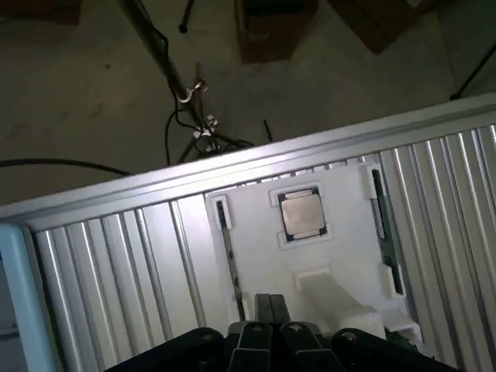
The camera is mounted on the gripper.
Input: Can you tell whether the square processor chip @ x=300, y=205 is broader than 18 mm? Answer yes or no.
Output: yes
